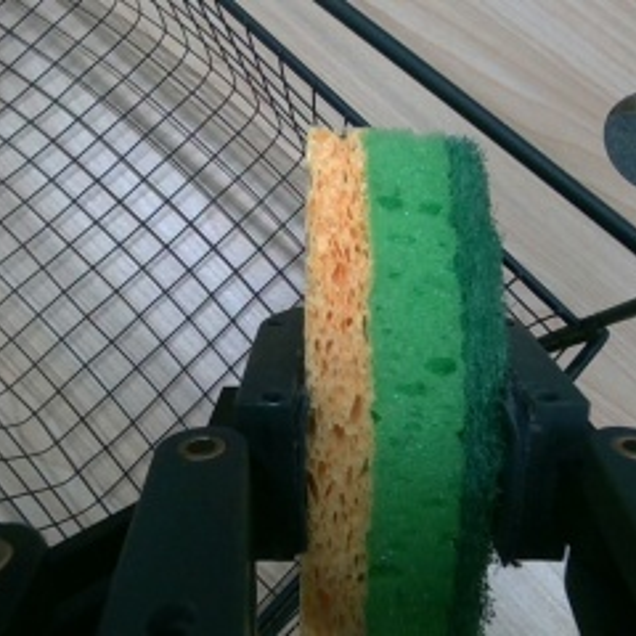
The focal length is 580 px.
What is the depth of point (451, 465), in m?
0.075
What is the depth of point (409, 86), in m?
0.244
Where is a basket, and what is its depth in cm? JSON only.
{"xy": [35, 274], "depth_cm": 21.5}
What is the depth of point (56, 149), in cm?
22.8
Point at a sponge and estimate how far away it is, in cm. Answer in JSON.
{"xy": [404, 308], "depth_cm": 7.7}
